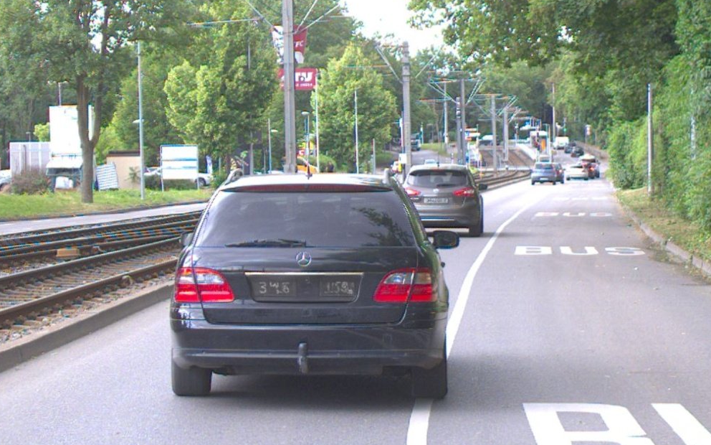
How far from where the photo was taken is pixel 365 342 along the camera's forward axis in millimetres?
14438

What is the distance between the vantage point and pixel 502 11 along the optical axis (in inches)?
2434

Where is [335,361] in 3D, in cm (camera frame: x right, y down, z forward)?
(-12, 81, 1442)

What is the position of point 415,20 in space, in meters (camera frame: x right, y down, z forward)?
(1.82, -6.10, 74.67)

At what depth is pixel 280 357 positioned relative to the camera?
14.5 metres

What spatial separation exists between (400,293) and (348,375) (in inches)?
22.3

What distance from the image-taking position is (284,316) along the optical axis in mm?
14576

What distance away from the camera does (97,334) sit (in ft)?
69.7

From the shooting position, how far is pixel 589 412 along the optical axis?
15422mm

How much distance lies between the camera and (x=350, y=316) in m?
14.5

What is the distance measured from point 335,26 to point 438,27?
24.5ft

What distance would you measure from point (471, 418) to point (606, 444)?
5.40ft

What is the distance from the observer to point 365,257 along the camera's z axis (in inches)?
576

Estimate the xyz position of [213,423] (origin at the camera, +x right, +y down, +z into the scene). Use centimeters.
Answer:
(-84, 118, 1455)

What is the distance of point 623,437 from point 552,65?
180 ft

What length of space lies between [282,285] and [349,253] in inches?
17.2

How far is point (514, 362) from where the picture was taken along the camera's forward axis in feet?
63.5

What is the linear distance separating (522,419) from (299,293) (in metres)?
1.62
